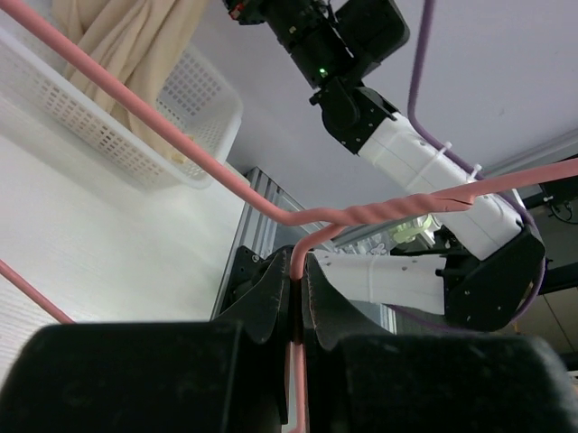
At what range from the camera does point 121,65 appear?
1.522ft

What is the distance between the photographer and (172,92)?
63.0 cm

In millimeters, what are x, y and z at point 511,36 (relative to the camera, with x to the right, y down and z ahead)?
(332, -275, 531)

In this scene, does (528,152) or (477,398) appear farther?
(528,152)

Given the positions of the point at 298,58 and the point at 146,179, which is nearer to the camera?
the point at 298,58

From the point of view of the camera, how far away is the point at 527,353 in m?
0.032

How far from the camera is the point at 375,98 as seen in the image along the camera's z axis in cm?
39.5

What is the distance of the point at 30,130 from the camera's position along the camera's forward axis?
0.435 metres

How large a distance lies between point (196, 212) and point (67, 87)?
26.9 cm

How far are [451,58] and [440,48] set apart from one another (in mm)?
26

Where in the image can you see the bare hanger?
(361, 217)

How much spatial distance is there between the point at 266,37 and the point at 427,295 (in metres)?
0.467

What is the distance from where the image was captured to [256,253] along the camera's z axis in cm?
67.4

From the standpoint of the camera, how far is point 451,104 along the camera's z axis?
62.1 centimetres

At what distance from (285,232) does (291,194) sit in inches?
4.26

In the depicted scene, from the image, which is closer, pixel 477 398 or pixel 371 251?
pixel 477 398

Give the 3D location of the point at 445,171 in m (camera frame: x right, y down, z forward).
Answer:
(0.162, -0.048, 0.375)

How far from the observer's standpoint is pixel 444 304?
1.282 feet
